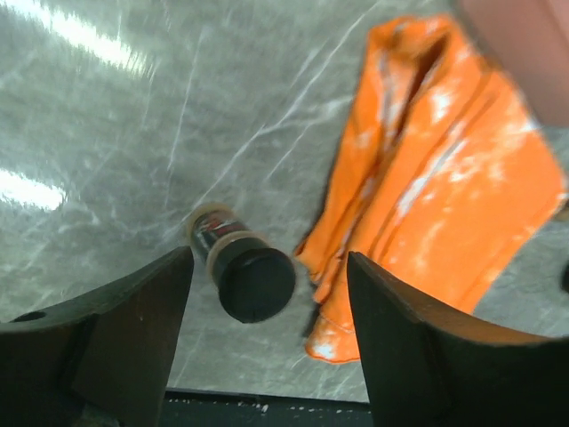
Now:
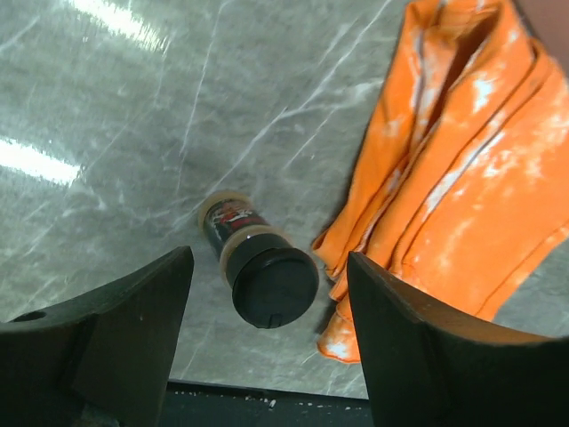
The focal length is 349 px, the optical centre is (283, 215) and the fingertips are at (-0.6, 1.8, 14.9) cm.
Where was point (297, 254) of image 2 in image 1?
[276, 254]
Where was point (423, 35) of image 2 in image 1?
[385, 56]
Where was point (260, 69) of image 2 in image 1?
[239, 91]
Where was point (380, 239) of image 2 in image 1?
[357, 243]
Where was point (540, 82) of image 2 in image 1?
[493, 94]
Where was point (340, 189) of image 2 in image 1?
[318, 198]
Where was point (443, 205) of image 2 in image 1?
[414, 209]
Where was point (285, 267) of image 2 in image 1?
[265, 265]
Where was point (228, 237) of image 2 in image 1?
[213, 243]
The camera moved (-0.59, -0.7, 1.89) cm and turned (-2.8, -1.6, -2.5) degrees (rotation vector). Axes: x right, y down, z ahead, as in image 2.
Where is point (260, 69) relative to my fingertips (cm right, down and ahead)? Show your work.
Match in image 1: (239, 91)
Lens distortion: small
Corrected for the turn = (239, 91) rotated by (2.8, 1.6, 2.5) degrees = (254, 70)
Shift in x = 254 - 260 = -6 px, too small to triangulate
Estimated depth ≈ 22.5 cm
Right of the camera = (x - centre x) × depth / focal length = (260 - 283) × 22.5 / 349 = -1.5 cm
Down from the camera = (y - centre y) × depth / focal length = (69 - 215) × 22.5 / 349 = -9.4 cm
From the fingertips = (right, down, depth) - fingertips = (-1.5, -9.4, 22.5) - (-0.6, 1.8, 14.9) = (-0.9, -11.2, 7.6) cm
Between the fingers? no
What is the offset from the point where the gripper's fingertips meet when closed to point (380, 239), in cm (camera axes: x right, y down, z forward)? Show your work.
Match in image 1: (357, 243)
Lens distortion: small
Corrected for the turn = (357, 243) rotated by (2.8, 1.6, 2.5) degrees = (366, 229)
Shift in x = 366 - 380 = -14 px
Pixels from centre = 366 - 283 = 83 px
Depth = (focal length × move right - pixels from centre × move ahead) / shift = (349 × (-0.59) - 83 × 1.89) / (-14) = (-205.91 - 156.87) / (-14) = -362.78 / (-14) = 25.9 cm
Right of the camera = (x - centre x) × depth / focal length = (380 - 283) × 25.9 / 349 = 7.2 cm
Down from the camera = (y - centre y) × depth / focal length = (239 - 215) × 25.9 / 349 = 1.8 cm
From the fingertips = (right, down, depth) - fingertips = (7.2, 1.8, 25.9) - (-0.6, 1.8, 14.9) = (7.8, 0.0, 11.0) cm
Between the fingers? no
